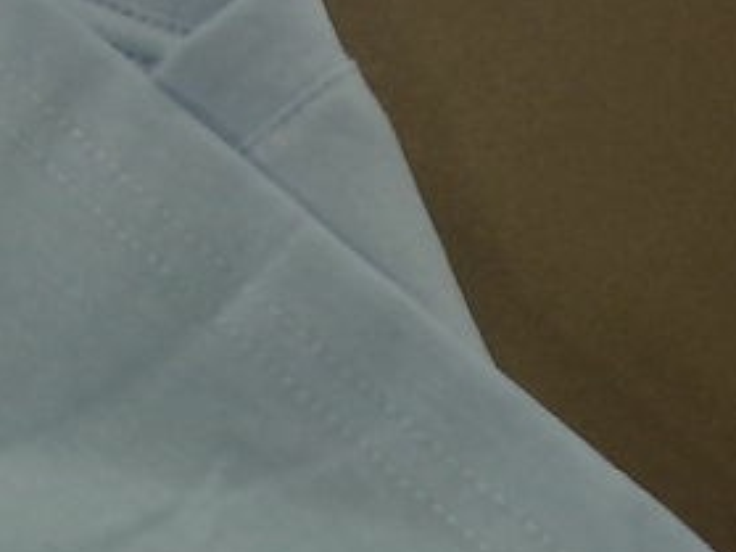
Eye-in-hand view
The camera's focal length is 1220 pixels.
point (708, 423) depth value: 169 mm
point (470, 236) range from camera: 178 mm
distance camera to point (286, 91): 181 mm
